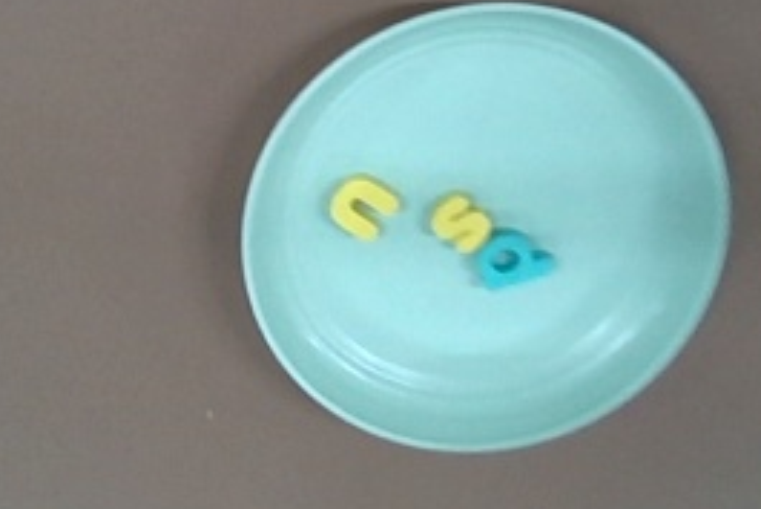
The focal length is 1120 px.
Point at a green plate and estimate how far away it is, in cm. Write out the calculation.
Position in the image: (541, 113)
Opposite edges: (242, 227), (727, 227)
Span in the image = 727 − 242 = 485 px
Real span ≈ 19.9 cm
Distance from the camera = focal length × real span ÷ span in the image = 1120 × 19.9 ÷ 485 = 46.0 cm
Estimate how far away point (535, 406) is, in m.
0.493
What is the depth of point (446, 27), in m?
0.432
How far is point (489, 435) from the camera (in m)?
0.491
